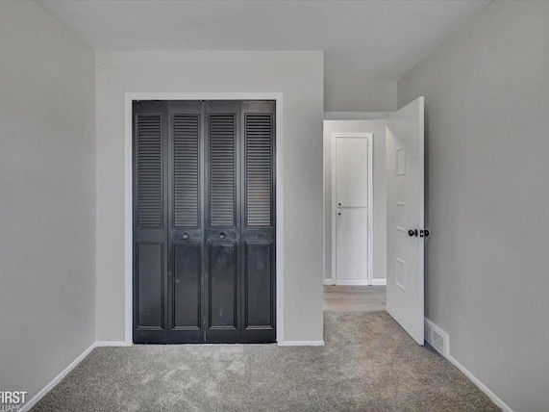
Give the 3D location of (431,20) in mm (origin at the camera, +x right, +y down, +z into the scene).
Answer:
(1084, -1280, 2187)

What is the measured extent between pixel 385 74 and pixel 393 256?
1849 millimetres

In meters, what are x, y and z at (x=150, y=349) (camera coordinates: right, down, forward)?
(-1.01, 1.17, 2.58)

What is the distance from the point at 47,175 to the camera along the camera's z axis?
205 cm

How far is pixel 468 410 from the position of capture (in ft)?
6.08

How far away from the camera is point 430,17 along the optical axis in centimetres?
215

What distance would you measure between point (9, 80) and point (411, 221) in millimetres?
2977

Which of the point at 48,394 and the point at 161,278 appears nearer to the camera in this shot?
the point at 48,394

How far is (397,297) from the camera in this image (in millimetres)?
3113

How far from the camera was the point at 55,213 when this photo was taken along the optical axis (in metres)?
2.13

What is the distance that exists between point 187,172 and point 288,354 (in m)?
1.70

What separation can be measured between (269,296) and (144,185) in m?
1.42

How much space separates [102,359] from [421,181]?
288cm

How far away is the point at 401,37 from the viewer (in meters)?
2.42

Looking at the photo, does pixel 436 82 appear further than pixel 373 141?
No

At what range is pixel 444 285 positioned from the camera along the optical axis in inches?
98.6

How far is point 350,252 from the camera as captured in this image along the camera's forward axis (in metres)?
4.53

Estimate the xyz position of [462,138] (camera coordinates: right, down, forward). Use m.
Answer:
(1.35, -0.48, 2.26)

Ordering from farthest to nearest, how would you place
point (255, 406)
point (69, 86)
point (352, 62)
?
point (352, 62)
point (69, 86)
point (255, 406)

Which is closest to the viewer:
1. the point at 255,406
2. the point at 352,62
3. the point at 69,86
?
the point at 255,406

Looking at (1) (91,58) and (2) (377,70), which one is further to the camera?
(2) (377,70)

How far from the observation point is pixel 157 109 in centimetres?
268

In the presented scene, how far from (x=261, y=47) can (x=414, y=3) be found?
1.16m
